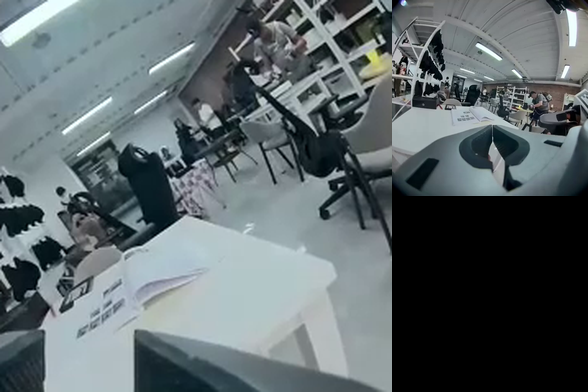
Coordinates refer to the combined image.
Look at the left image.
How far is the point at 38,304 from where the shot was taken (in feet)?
2.060

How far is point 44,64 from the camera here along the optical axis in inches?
102.86

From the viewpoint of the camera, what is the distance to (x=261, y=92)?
147.4 centimetres

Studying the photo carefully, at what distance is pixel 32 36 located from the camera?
2.005 metres

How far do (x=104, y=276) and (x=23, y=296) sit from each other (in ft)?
2.808

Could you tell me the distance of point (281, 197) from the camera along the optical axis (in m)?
2.566

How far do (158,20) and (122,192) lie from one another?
3.021 m

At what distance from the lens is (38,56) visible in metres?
2.362

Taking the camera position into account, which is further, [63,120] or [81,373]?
[63,120]

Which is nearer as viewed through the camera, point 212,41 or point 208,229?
point 208,229

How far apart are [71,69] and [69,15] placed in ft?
3.282

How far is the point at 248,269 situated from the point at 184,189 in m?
2.429

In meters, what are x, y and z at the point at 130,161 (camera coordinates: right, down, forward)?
(-0.371, -0.207, 1.424)

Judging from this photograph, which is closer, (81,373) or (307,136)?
(81,373)

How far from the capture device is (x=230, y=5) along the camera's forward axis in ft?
14.875

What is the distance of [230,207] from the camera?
307.8 centimetres

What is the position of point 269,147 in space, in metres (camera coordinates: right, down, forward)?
(0.779, -0.504, 2.749)
